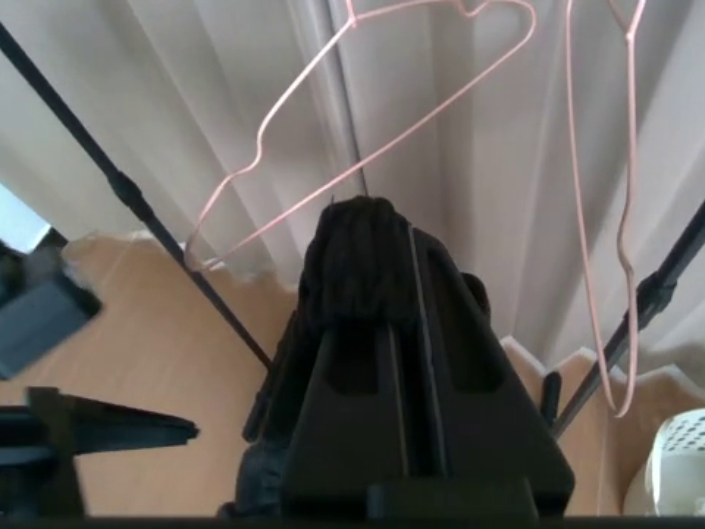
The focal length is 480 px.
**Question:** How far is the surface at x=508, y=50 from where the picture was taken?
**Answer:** 603 millimetres

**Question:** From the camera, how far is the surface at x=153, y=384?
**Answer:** 1481 millimetres

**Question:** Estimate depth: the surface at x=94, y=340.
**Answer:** 1610 millimetres

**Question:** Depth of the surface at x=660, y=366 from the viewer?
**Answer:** 1189 millimetres

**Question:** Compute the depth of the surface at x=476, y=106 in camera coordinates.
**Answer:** 670 millimetres

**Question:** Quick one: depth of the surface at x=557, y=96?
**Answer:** 663 millimetres

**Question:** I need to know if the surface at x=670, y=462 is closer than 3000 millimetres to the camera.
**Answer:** Yes

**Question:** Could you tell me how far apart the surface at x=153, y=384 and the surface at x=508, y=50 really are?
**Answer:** 1357 millimetres

